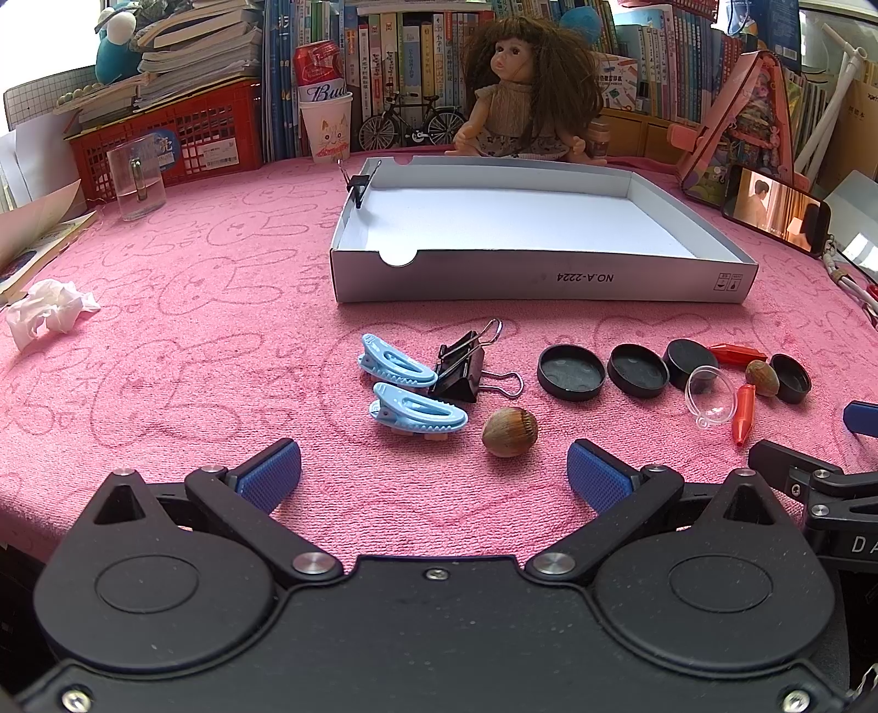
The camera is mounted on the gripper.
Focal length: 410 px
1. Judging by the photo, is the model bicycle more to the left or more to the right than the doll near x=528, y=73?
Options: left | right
left
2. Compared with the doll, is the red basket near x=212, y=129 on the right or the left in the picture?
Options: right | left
left
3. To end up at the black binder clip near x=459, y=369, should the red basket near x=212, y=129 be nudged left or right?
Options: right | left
right
